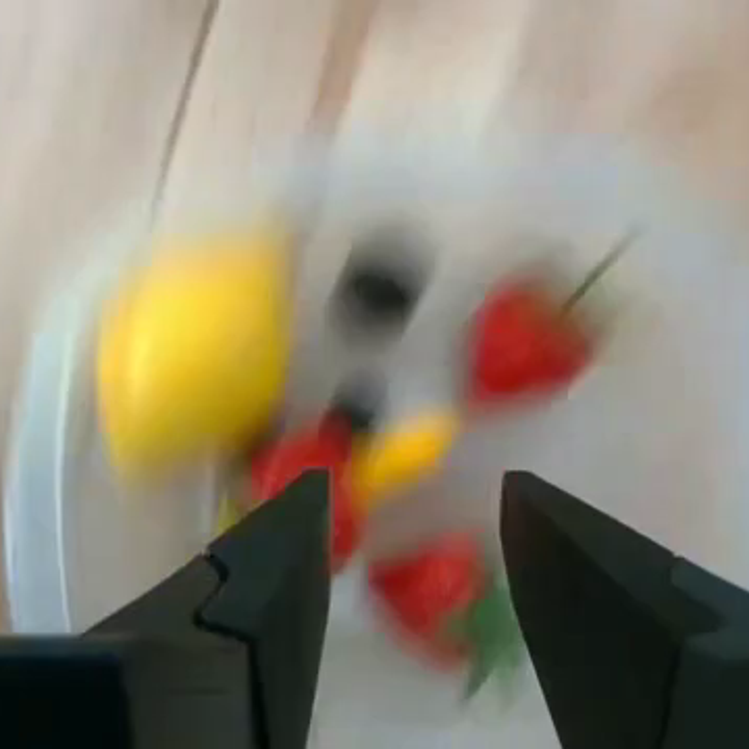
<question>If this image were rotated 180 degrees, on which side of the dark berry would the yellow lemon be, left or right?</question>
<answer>right</answer>
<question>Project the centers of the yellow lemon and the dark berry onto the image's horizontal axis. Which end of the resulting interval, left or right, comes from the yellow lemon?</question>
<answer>left</answer>
